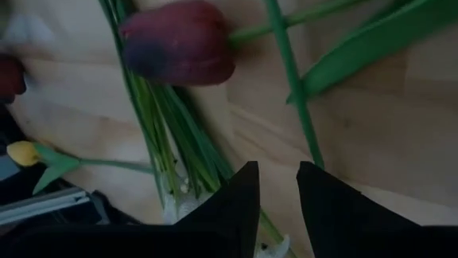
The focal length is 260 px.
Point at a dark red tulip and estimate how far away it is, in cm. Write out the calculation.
Pixel: (177, 53)
Endpoints: (123, 57), (226, 36)
Apparent size = √((226 - 123)² + (57 - 36)²) = 105 px
Actual size ≈ 4.1 cm
Distance from the camera = focal length · actual size / apparent size = 260 · 4.1 / 105 = 10.2 cm
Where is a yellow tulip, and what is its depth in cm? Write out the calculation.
Pixel: (21, 152)
Endpoints: (16, 141), (30, 165)
Apparent size = √((30 - 16)² + (165 - 141)²) = 28 px
Actual size ≈ 3.7 cm
Distance from the camera = focal length · actual size / apparent size = 260 · 3.7 / 28 = 34.4 cm
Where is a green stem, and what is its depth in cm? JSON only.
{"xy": [322, 6], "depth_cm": 8.8}
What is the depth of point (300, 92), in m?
0.103
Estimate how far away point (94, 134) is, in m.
0.250
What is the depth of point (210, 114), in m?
0.146
